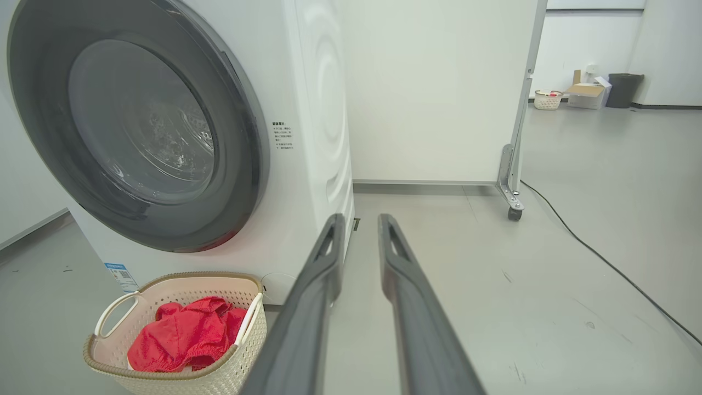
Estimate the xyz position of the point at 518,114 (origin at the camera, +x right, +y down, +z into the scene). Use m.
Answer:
(0.600, -0.285, 0.937)

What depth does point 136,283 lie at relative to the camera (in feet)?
2.271

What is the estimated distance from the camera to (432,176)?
43.33 inches

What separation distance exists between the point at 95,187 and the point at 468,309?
0.803 metres

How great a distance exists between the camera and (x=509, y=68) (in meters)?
0.867

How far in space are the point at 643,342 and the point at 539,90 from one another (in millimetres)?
2671

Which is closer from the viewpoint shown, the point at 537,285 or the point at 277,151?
the point at 277,151

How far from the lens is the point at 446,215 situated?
99.0 cm

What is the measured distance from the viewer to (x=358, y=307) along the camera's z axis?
65.8 cm

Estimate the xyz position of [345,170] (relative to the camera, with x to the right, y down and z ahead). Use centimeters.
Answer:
(-0.7, -7.3, 77.8)

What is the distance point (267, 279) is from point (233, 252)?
95 millimetres

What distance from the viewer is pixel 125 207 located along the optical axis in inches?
19.02

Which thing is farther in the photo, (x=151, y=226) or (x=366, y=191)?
(x=366, y=191)

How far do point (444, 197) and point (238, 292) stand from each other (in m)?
0.843

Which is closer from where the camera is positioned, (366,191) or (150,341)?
(150,341)

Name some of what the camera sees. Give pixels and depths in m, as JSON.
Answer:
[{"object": "white panel", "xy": [439, 82], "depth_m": 0.920}]

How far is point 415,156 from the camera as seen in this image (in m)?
1.068

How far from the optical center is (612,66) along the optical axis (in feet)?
7.628
